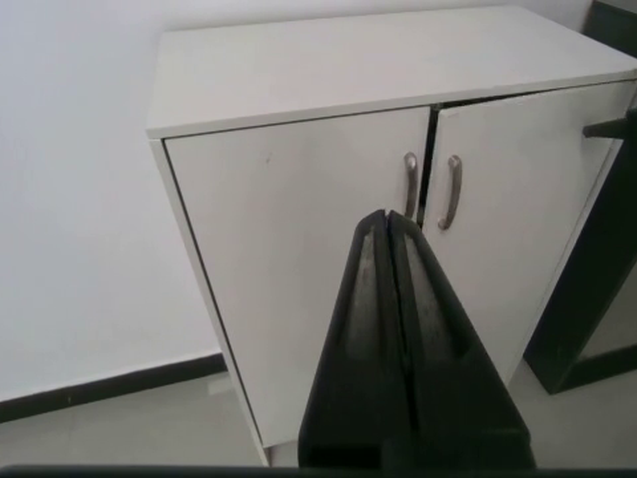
**Question:** What's the z-distance of point (238, 433) from the camera? Give it in cm.
**Answer:** The distance from the camera to point (238, 433) comes out to 95.8 centimetres.

**Question:** What's the z-distance of point (258, 414) from the camera? Give it in cm.
**Answer:** The distance from the camera to point (258, 414) comes out to 68.3 centimetres.

**Question:** What's the z-distance of point (534, 113) from the camera? Give it in cm.
**Answer:** The distance from the camera to point (534, 113) comes out to 43.6 centimetres.

**Question:** What's the z-distance of point (31, 193) from the camera? Give it in cm.
**Answer:** The distance from the camera to point (31, 193) comes out to 68.7 centimetres.

**Question:** What's the z-distance of point (35, 132) from the camera? Give it in cm.
**Answer:** The distance from the camera to point (35, 132) comes out to 63.3 centimetres.

**Question:** What's the z-distance of point (572, 128) from the camera? Give it in cm.
**Answer:** The distance from the camera to point (572, 128) comes out to 46.3 centimetres.

**Question:** Depth to point (110, 229), please. Give it in cm.
**Answer:** Relative to the camera, point (110, 229) sits at a depth of 75.3 centimetres.

